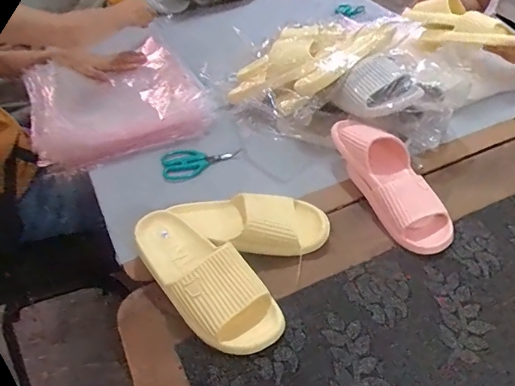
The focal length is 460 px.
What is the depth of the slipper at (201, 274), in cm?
62.3
